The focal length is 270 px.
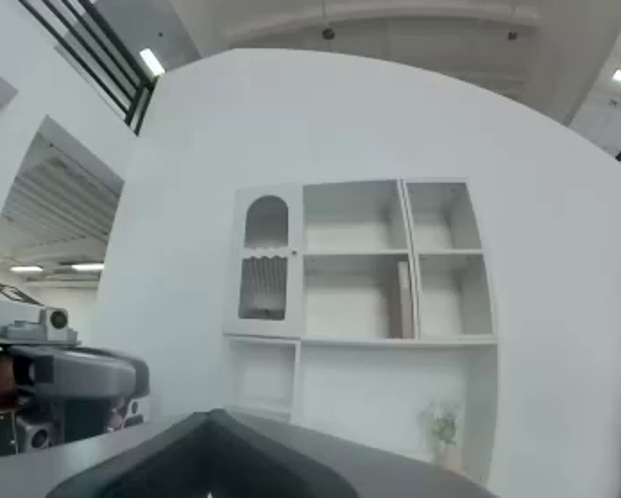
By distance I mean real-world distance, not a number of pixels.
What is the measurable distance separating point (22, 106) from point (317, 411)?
216.7 cm

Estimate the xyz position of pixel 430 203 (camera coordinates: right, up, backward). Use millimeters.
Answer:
(570, 216, -1318)

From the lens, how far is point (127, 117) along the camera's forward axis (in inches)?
77.25

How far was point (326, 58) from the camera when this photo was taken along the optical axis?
201.9cm

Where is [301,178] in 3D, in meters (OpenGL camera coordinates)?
(-0.041, 0.396, -1.538)

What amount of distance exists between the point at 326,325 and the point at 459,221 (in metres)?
0.77

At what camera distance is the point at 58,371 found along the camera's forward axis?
116 millimetres

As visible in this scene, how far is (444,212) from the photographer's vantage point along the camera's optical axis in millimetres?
1382

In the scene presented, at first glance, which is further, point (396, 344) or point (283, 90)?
point (283, 90)

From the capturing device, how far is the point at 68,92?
3.851 feet

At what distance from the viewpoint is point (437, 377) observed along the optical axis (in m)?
1.10

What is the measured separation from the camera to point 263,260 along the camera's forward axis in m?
1.08

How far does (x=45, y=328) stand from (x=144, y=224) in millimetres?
1608

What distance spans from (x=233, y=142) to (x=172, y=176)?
474 mm

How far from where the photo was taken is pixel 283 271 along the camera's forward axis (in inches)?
41.63

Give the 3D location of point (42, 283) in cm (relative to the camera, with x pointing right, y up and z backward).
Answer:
(-512.5, -58.2, -353.4)

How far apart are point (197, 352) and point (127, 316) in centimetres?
51.5

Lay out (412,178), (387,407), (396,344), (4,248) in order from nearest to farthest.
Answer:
(396,344), (387,407), (412,178), (4,248)

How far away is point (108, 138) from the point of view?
1550 millimetres

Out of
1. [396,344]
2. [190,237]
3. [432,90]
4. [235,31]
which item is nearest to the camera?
[396,344]

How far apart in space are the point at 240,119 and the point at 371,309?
1.51m

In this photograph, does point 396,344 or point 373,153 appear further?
point 373,153
